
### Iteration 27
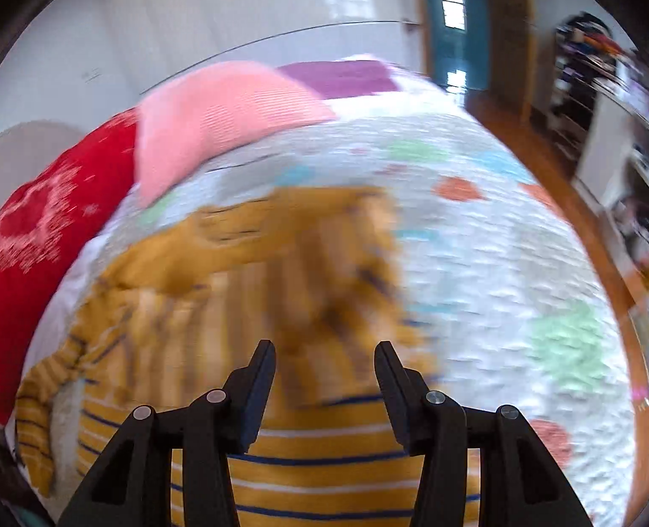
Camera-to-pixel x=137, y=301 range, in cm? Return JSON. {"result_cm": 24.5}
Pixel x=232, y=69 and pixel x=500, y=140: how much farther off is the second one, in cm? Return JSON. {"result_cm": 91.6}
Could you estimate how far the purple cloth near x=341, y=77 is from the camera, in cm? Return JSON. {"result_cm": 58.7}
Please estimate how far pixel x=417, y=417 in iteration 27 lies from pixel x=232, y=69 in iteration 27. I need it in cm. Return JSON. {"result_cm": 61.7}

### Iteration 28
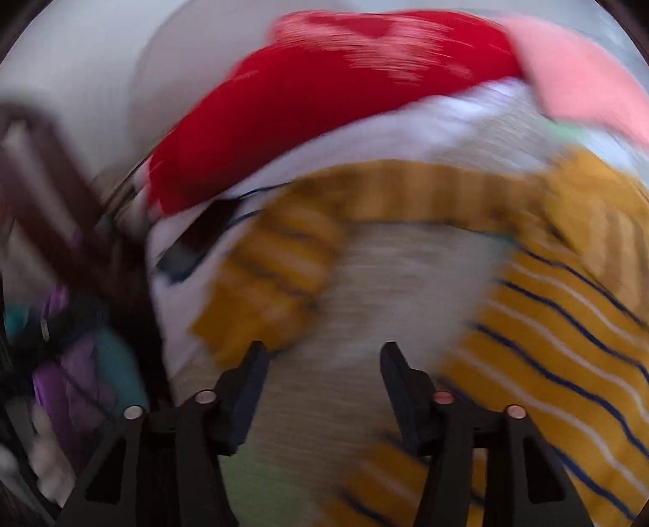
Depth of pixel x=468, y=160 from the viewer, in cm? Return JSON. {"result_cm": 24.9}

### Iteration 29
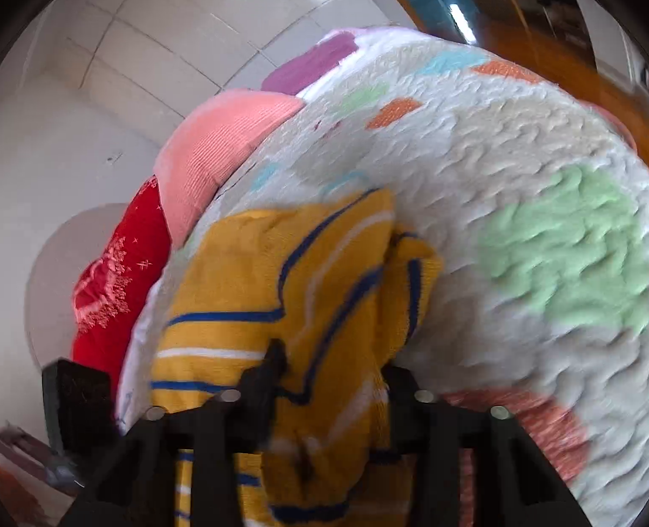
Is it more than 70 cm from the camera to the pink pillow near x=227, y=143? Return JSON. {"result": false}
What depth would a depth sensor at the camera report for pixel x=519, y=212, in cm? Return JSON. {"result_cm": 10.4}
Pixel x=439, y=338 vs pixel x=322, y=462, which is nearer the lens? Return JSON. {"result": "pixel x=322, y=462"}
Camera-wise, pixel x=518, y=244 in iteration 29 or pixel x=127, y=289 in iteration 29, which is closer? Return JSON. {"result": "pixel x=518, y=244 in iteration 29"}
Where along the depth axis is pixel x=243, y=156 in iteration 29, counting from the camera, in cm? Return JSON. {"result_cm": 48.8}
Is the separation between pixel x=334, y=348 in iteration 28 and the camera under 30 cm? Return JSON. {"result": true}
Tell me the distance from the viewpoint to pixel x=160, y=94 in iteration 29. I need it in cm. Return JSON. {"result_cm": 146.6}
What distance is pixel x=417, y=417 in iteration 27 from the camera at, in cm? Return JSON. {"result_cm": 6.7}
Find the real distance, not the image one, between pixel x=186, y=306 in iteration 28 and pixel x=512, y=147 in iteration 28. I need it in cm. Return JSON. {"result_cm": 43.4}
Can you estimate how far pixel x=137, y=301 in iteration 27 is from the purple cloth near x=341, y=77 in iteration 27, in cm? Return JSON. {"result_cm": 70.8}
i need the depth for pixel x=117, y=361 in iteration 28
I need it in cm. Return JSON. {"result_cm": 19.1}
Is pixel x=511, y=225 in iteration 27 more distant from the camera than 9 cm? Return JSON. {"result": true}
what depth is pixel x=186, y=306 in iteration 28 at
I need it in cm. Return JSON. {"result_cm": 24.7}
